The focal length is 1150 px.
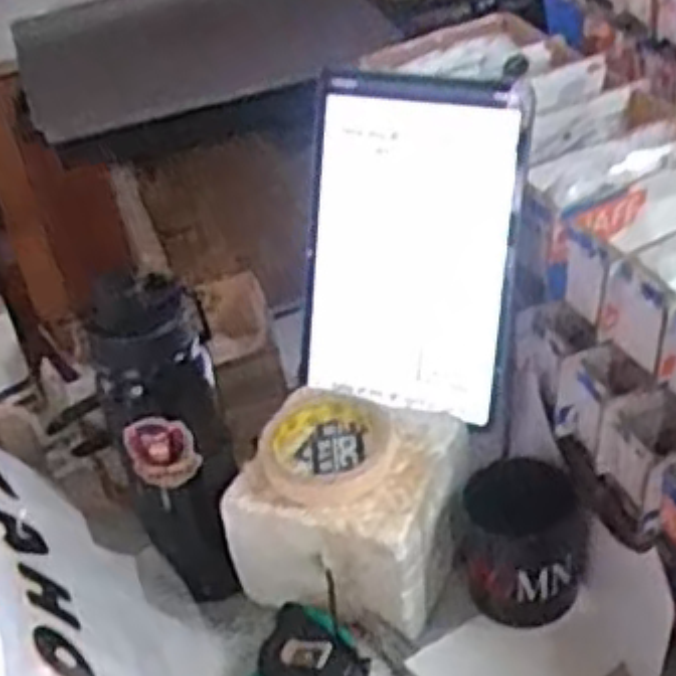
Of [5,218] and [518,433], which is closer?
[518,433]

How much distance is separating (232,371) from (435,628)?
0.347 meters

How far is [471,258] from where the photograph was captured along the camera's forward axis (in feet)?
3.300

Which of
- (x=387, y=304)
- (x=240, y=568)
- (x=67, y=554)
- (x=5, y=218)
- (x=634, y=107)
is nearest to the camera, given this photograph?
(x=67, y=554)

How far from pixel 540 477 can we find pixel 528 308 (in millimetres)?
126

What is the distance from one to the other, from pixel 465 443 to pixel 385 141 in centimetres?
22.5

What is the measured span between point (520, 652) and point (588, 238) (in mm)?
304

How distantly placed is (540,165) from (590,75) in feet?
0.499

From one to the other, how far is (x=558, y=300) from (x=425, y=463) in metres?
0.157

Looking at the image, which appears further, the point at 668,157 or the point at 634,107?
the point at 634,107

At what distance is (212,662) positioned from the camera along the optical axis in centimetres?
80.2

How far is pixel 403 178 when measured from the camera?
2.926 ft

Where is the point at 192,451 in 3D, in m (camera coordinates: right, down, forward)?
(-0.099, 0.077, 0.781)

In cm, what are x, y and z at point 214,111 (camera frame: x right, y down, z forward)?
(-15.6, -28.6, 148.4)

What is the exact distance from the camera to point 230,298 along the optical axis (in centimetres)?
108.9

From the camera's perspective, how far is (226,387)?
105.7 centimetres

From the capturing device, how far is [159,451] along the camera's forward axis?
783mm

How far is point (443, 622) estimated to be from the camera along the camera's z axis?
32.13 inches

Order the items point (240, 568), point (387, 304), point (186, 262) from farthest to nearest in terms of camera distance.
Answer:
1. point (186, 262)
2. point (387, 304)
3. point (240, 568)

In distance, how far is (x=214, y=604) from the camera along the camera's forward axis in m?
0.859

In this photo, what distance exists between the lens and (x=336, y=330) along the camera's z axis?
3.504ft

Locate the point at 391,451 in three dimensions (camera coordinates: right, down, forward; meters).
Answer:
(0.037, 0.080, 0.800)

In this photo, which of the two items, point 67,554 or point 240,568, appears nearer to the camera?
point 67,554
